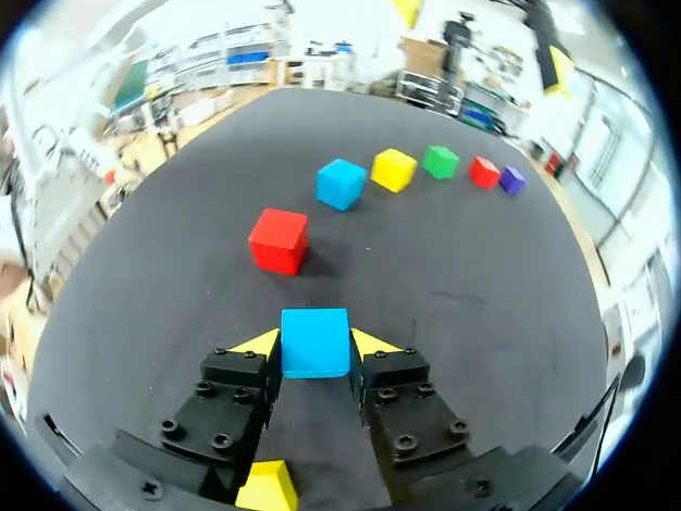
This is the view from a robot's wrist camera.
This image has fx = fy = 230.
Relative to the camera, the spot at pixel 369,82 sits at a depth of 308.9cm.
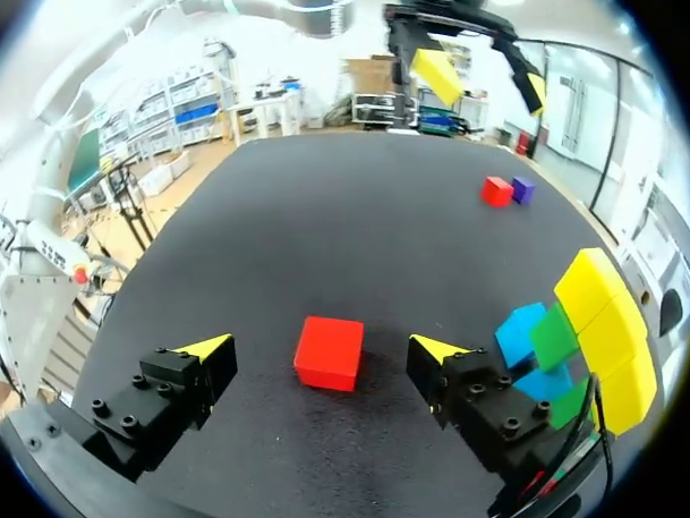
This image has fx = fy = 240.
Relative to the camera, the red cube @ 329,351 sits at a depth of 10.8cm.
